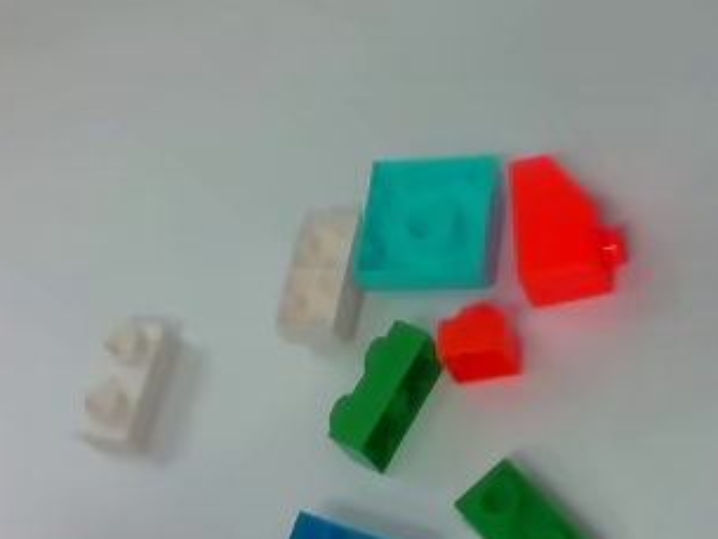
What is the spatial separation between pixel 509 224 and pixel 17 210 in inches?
5.64

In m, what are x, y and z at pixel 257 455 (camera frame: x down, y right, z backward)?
(0.044, -0.024, -0.337)

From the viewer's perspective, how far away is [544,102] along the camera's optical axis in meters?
0.355

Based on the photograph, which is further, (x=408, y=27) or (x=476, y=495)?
(x=408, y=27)

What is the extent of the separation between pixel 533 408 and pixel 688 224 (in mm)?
56

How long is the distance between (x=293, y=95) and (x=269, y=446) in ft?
0.331

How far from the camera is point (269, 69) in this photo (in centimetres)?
39.2

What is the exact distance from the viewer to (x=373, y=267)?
337mm

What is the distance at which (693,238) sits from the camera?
32.3 cm

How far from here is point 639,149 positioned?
339mm

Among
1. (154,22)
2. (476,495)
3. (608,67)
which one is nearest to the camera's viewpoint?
(476,495)

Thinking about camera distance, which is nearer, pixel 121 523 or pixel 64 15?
pixel 121 523

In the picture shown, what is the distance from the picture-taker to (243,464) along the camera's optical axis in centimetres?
33.7

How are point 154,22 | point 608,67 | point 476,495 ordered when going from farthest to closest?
1. point 154,22
2. point 608,67
3. point 476,495

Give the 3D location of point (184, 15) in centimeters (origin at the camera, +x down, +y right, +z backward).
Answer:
(-7.2, -4.9, -41.3)

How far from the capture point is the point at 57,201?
0.397 m

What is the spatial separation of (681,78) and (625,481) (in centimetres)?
10.2

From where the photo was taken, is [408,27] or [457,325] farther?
[408,27]

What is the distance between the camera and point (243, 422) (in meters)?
0.342

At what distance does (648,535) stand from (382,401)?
0.211ft

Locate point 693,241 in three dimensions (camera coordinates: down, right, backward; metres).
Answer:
(-0.006, 0.076, -0.323)

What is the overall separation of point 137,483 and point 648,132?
0.149 meters

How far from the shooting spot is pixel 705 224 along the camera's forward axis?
1.061ft
